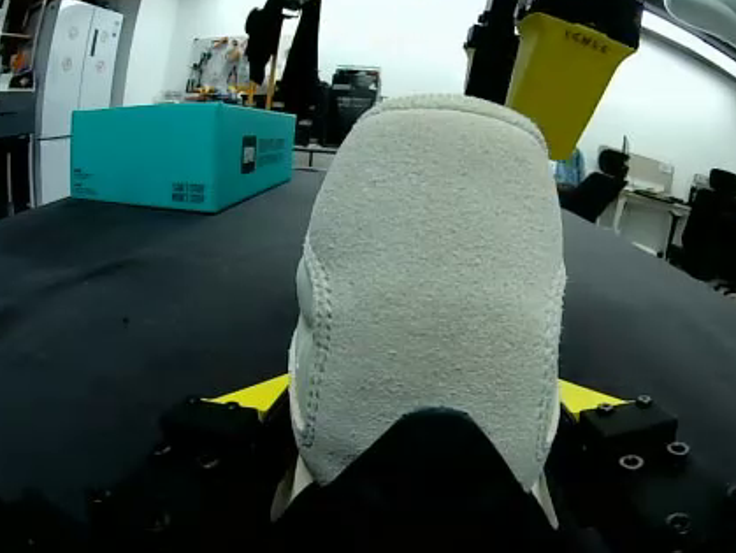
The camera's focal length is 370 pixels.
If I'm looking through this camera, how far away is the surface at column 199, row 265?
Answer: 11.3 inches.
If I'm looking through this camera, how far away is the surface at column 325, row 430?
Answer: 3.2 inches.
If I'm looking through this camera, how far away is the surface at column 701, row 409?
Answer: 5.5 inches.
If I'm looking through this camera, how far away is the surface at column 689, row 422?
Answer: 5.2 inches.
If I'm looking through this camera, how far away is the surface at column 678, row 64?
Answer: 92.3 inches.
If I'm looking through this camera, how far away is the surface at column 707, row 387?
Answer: 6.2 inches.
